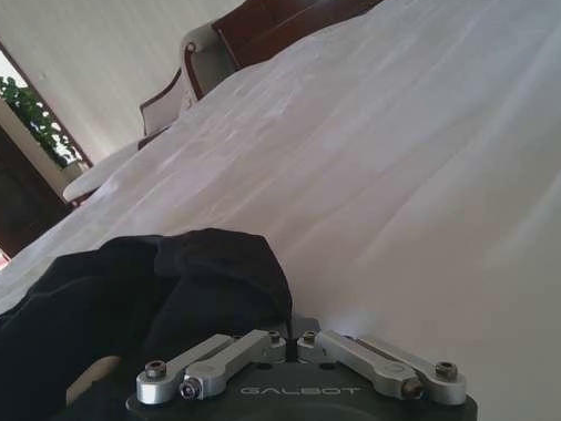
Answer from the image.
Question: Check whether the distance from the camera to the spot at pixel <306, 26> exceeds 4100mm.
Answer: No

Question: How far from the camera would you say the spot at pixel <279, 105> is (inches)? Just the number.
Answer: 28.6

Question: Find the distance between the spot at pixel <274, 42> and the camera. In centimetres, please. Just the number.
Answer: 293.2

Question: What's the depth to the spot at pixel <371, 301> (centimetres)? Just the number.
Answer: 22.8

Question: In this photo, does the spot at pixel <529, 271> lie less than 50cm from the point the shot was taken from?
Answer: Yes

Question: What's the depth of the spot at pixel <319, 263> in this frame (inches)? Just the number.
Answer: 11.0

